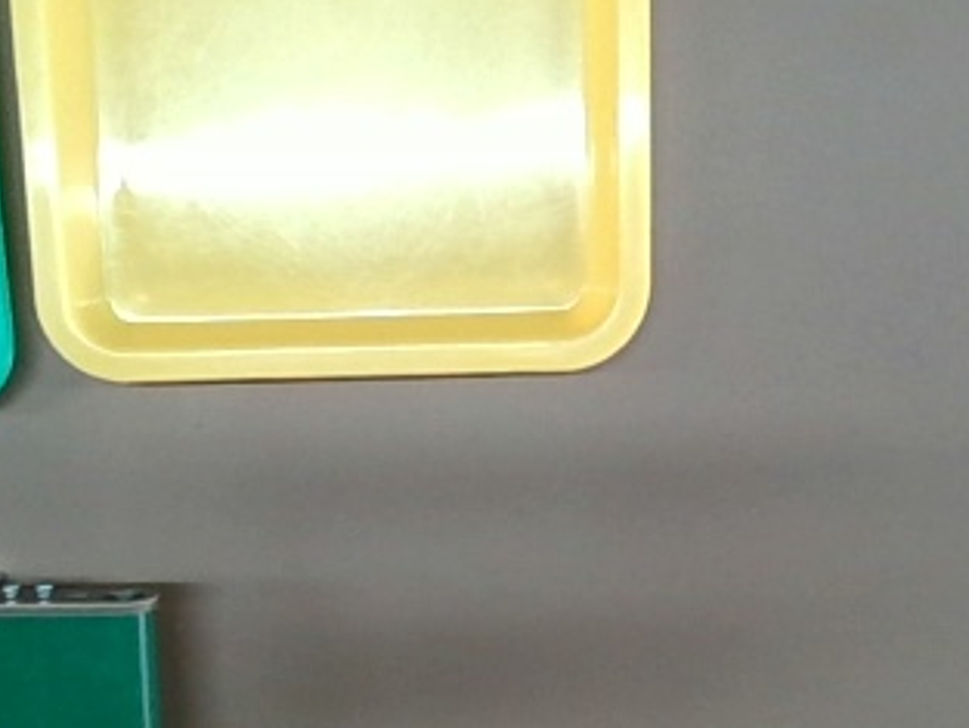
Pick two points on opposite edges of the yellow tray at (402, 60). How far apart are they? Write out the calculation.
Actual size ≈ 26.3 cm
Edges: (17, 60), (645, 60)
Size in the image = 645 - 17 = 628 px
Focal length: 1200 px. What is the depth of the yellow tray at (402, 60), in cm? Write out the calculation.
Distance = focal length · actual size / size in the image = 1200 · 26.3 / 628 = 50.3 cm
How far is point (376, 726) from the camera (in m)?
0.571
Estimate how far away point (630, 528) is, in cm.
55.7
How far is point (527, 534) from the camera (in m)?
0.557
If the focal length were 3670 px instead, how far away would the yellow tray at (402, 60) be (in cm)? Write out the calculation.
Distance = focal length · actual size / size in the image = 3670 · 26.3 / 628 = 153.7 cm
